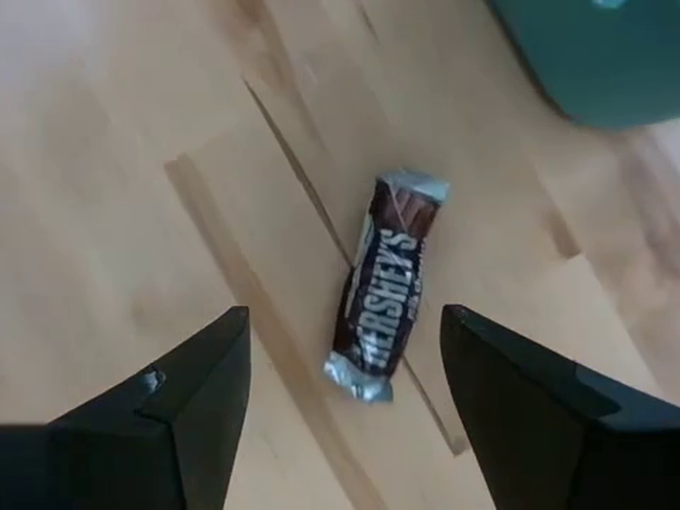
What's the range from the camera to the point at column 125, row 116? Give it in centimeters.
17.2 centimeters
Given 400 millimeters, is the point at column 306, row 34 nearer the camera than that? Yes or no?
Yes
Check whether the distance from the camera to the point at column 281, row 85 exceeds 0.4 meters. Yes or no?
No
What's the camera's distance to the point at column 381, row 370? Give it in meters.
0.167 meters
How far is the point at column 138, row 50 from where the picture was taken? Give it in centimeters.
17.3 centimeters
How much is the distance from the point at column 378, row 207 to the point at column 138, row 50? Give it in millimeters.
111 millimeters
